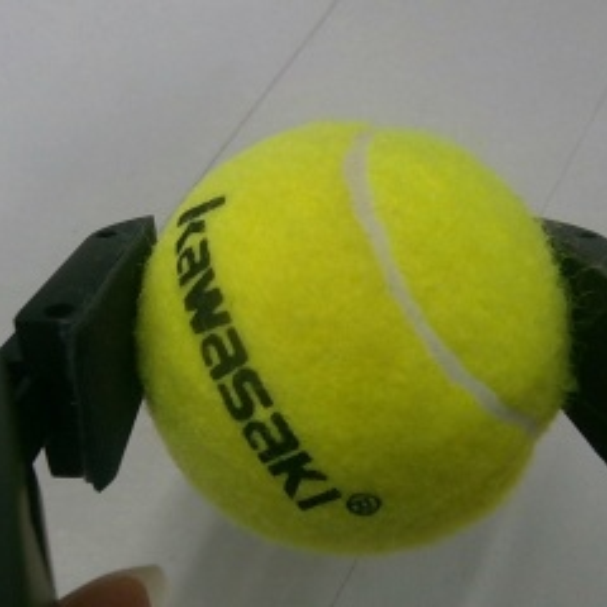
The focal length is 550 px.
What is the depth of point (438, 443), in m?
0.07
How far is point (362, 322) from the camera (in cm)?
7.3
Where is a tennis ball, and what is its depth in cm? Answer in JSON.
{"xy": [352, 327], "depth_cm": 7.3}
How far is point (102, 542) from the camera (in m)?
0.13
